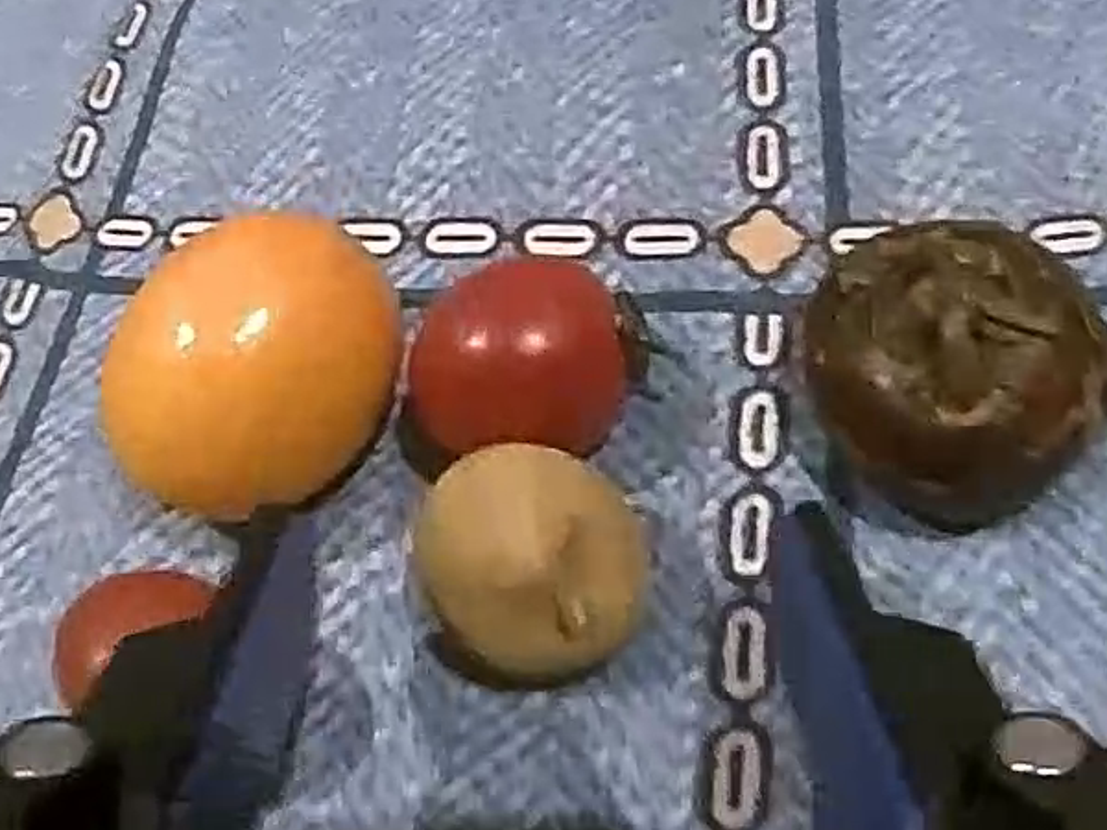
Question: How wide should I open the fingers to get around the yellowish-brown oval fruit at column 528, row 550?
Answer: Around 2.7 centimeters across.

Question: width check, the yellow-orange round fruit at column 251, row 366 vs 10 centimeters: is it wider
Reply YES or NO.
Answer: NO

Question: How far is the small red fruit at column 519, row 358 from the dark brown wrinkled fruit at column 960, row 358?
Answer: Roughly 5.4 centimeters in a straight line.

